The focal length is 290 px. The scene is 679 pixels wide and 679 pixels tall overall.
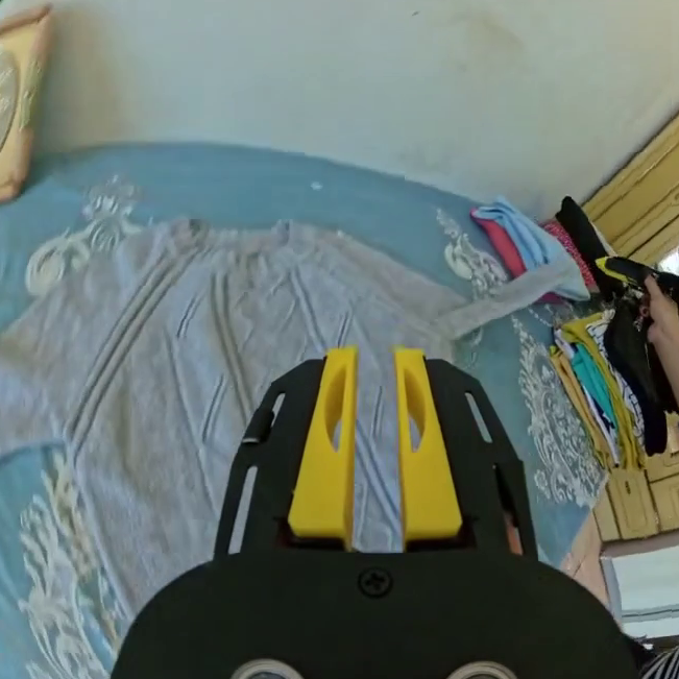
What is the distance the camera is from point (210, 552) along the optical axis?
0.179 meters

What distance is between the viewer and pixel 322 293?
348 millimetres

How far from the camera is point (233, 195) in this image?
38.4cm

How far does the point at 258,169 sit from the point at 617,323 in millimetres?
751

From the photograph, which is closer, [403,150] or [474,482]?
[474,482]

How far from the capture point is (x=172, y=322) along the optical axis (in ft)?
0.850

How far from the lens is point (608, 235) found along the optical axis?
0.878 meters

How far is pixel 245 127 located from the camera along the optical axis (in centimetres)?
43.3

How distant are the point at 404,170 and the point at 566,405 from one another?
2.095 ft

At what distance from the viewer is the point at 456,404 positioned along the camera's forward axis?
0.088 metres

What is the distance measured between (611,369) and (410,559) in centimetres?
61.3

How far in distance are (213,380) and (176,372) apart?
34 millimetres

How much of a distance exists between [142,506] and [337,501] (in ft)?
0.685

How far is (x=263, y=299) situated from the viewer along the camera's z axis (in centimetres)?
31.2

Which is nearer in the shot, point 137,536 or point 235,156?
point 137,536

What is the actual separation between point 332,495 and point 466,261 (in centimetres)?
59.4

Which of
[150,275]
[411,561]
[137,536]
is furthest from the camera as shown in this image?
[150,275]

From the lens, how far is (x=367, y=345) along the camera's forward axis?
336mm

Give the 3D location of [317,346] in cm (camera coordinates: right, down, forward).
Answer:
(-2.3, 0.7, 31.0)

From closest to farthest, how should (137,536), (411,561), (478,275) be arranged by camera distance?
(411,561)
(137,536)
(478,275)

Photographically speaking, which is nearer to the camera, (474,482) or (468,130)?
(474,482)

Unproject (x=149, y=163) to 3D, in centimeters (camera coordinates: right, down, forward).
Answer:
(-30.1, -27.5, 36.0)

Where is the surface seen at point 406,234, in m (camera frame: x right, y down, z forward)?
(0.118, -0.193, 0.505)
